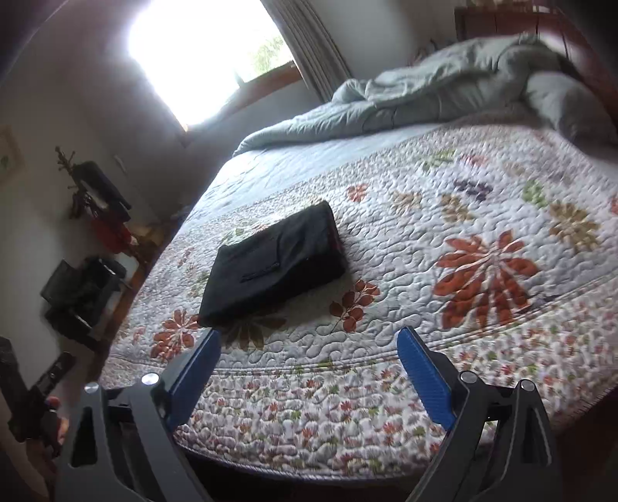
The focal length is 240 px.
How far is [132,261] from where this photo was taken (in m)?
1.918

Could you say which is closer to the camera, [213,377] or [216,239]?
[213,377]

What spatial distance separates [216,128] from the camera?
6.181 feet

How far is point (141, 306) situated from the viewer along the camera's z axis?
0.661 metres

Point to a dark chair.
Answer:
(81, 294)

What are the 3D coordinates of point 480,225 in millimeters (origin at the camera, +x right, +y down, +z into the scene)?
(278, -61, 305)

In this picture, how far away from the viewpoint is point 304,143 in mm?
1158

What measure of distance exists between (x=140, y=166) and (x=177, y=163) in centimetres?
52.9

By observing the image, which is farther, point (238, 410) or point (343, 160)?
point (343, 160)

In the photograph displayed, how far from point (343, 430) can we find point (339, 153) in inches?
34.32

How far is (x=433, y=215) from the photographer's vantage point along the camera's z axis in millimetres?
373

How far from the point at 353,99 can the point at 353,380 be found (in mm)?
1276

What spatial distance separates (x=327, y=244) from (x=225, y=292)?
21.8cm

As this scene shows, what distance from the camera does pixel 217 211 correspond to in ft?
3.252

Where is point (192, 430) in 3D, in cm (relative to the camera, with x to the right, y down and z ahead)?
(-18.8, 27.2, 27.8)

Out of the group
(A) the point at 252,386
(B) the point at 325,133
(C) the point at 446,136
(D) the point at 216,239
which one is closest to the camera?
(A) the point at 252,386

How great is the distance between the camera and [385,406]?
21.8 centimetres

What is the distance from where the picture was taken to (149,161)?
2.027 metres
